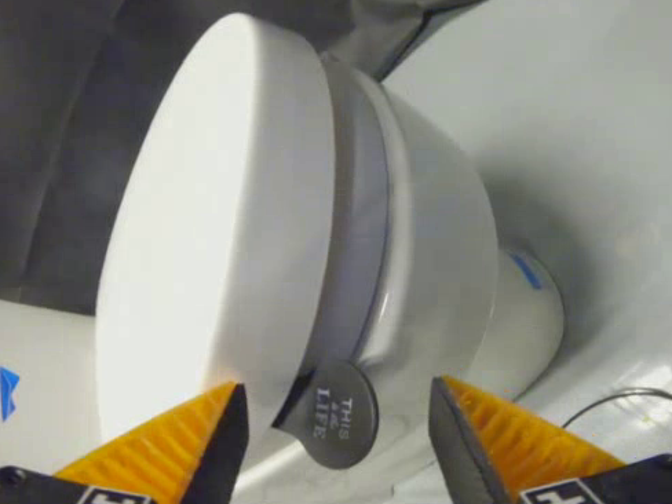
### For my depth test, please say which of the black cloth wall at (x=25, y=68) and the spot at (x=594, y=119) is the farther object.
black cloth wall at (x=25, y=68)

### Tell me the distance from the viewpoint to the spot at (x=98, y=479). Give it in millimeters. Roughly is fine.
82

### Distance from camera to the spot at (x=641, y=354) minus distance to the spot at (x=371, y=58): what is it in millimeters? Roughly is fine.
-530

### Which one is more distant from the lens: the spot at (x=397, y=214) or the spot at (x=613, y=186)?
spot at (x=613, y=186)

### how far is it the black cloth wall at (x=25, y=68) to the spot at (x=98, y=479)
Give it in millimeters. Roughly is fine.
921

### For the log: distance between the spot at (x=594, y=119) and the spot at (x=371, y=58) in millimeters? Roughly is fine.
565

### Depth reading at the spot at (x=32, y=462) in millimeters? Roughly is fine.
329

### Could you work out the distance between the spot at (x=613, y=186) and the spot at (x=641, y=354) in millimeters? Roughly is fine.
230

